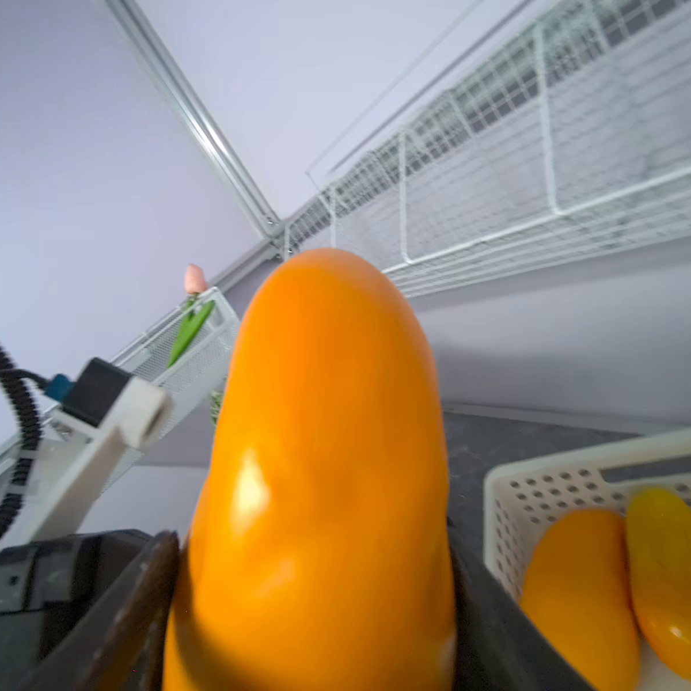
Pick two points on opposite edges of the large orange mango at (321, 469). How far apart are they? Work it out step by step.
Physical size ~ 4.7 cm
Endpoints: (210, 469), (447, 469)
Apparent size = 447 - 210 = 237 px
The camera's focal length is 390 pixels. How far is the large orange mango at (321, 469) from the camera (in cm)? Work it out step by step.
Depth = focal length * physical size / apparent size = 390 * 4.7 / 237 = 7.7 cm
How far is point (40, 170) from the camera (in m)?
0.603
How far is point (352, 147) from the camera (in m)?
0.503
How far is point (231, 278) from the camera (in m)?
0.698
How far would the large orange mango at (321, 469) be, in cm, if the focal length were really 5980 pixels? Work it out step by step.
Depth = focal length * physical size / apparent size = 5980 * 4.7 / 237 = 118.6 cm
